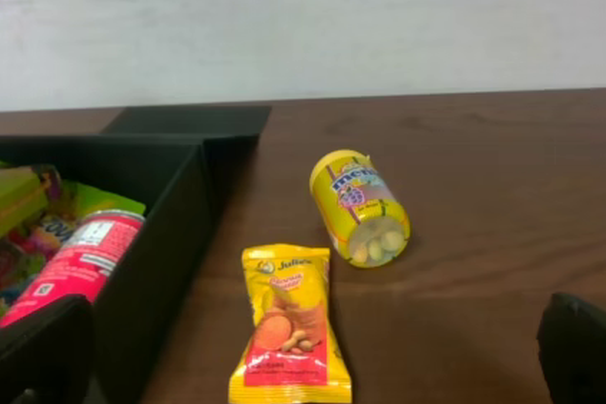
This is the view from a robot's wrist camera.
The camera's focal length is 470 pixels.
### Determine the physical width of the yellow canister at pixel x=364, y=214. (in cm)
about 5.1 cm

### farther from camera: the yellow peanut-butter packet at pixel x=291, y=371 or the yellow canister at pixel x=364, y=214?
the yellow canister

### What's the physical length of the yellow canister at pixel x=364, y=214 (cm)?
about 9.6 cm

### What distance is there between the small red cylindrical can at pixel x=78, y=270 and the yellow canister at pixel x=364, y=214 (cm)?
about 17.6 cm

